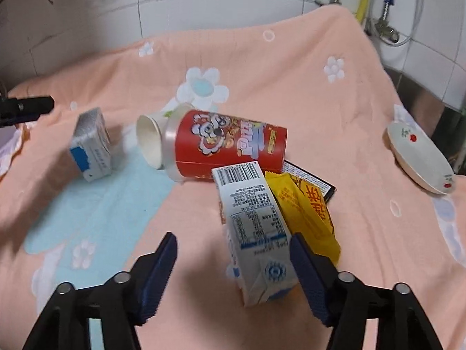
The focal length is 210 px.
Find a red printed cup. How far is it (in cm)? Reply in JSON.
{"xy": [200, 141], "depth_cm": 19.4}
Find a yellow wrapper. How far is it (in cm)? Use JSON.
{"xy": [299, 198], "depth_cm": 15.3}
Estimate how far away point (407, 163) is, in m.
0.25
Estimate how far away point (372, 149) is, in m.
0.28
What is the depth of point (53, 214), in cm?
21.4
